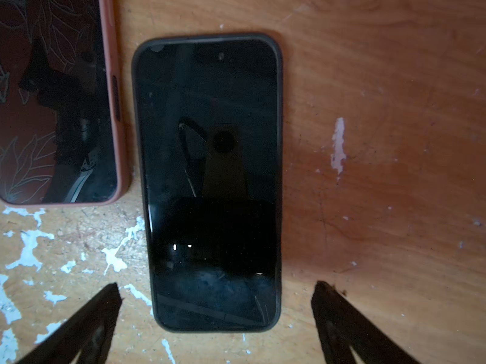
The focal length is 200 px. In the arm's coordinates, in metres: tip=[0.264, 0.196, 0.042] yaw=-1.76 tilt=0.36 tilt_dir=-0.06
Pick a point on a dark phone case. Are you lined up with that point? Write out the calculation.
Dark phone case: pixel (214, 38)
Going straight down, the gripper lands at: (216, 263)
Offset right in the picture ≈ -0.001 m
Offset up in the picture ≈ 0.114 m
Picture right, in the arm's axes = (cos(yaw), sin(yaw)) = (cos(-1.76), sin(-1.76)) = (-0.188, -0.982)
Picture up, in the arm's axes = (-sin(yaw), cos(yaw)) = (0.982, -0.188)
Move = offset right × picture right + offset up × picture up = -0.001 × (-0.188, -0.982) + 0.114 × (0.982, -0.188) = (0.112, -0.020) m
Goal = tip + move = (0.264, 0.196) + (0.112, -0.020) = (0.376, 0.176) m
Distance to move = √(0.112² + (-0.020)²) = 0.114 m
Lined up (within 0.02 m)? 0.114 ≥ 0.02, so no
